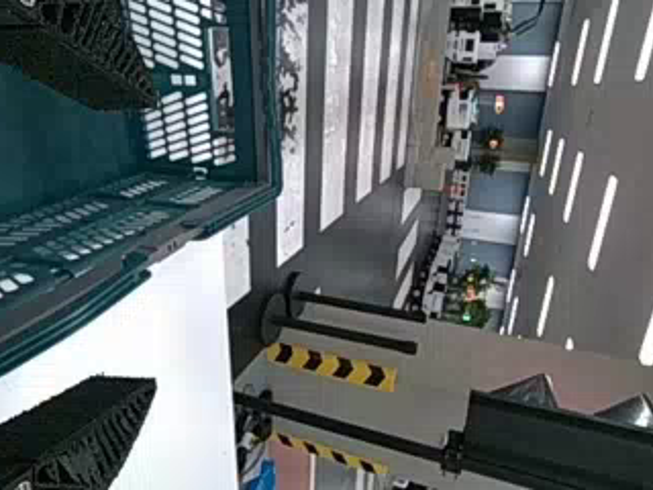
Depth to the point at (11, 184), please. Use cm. 32.5 cm
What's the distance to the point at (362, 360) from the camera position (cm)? 272.1 cm
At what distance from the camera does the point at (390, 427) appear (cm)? 256.2 cm
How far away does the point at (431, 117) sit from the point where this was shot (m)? 7.018 m
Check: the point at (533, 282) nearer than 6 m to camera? No
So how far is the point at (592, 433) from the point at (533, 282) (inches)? 360.8 in
